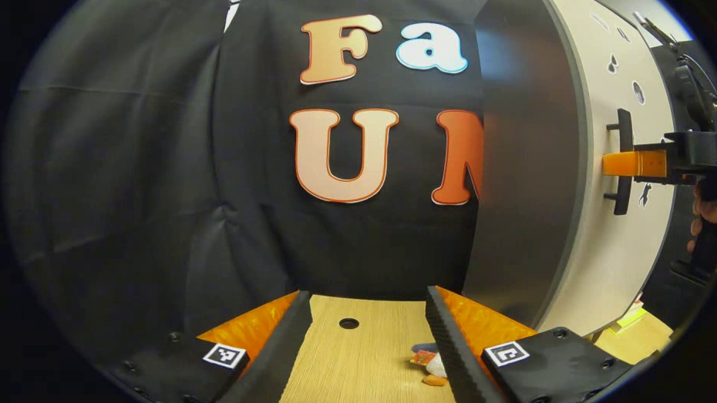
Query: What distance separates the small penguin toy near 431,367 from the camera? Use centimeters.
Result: Around 40.6 cm.
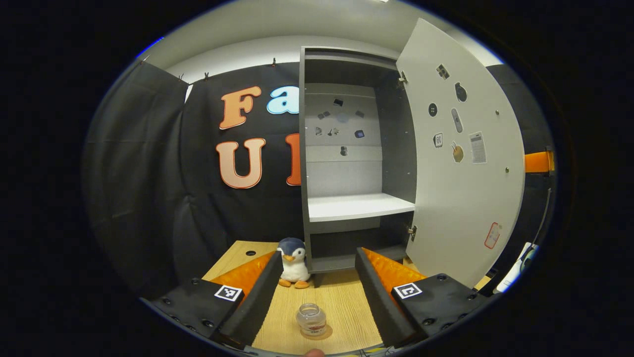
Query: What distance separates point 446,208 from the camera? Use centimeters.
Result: Around 30.8 cm.
